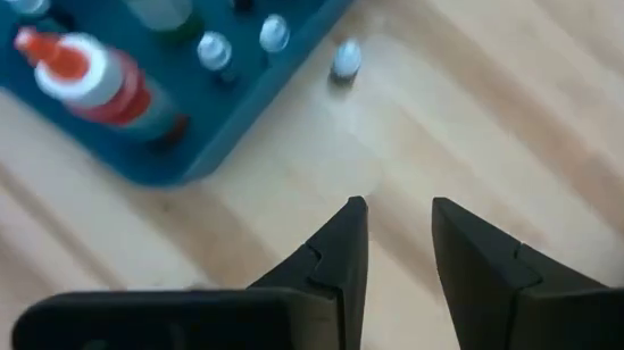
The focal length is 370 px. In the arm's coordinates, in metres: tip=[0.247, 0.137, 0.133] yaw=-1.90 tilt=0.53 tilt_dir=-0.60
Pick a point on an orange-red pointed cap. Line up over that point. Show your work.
Orange-red pointed cap: pixel (68, 61)
Going straight down, the gripper lands at: (345, 206)
Error right in the picture ≈ -0.122 m
Error up in the picture ≈ 0.057 m
Picture right, in the arm's axes = (cos(yaw), sin(yaw)) = (cos(-1.90), sin(-1.90)) = (-0.323, -0.946)
Picture up, in the arm's axes = (-sin(yaw), cos(yaw)) = (0.946, -0.323)
Move = error right · picture right + error up · picture up = -0.122 · (-0.323, -0.946) + 0.057 · (0.946, -0.323) = (0.093, 0.097) m
Goal = tip + move = (0.247, 0.137) + (0.093, 0.097) = (0.340, 0.234) m
Distance to move = √(0.093² + 0.097²) = 0.134 m
Lined up before moving (within 0.02 m)? 0.134 ≥ 0.02, so no
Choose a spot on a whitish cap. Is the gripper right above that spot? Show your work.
Whitish cap: pixel (346, 58)
Going straight down, the gripper lands at: (345, 206)
Error right in the picture ≈ -0.004 m
Error up in the picture ≈ 0.094 m
Picture right, in the arm's axes = (cos(yaw), sin(yaw)) = (cos(-1.90), sin(-1.90)) = (-0.323, -0.946)
Picture up, in the arm's axes = (-sin(yaw), cos(yaw)) = (0.946, -0.323)
Move = error right · picture right + error up · picture up = -0.004 · (-0.323, -0.946) + 0.094 · (0.946, -0.323) = (0.090, -0.027) m
Goal = tip + move = (0.247, 0.137) + (0.090, -0.027) = (0.337, 0.110) m
Distance to move = √(0.090² + (-0.027)²) = 0.094 m
Lined up (within 0.02 m)? 0.094 ≥ 0.02, so no
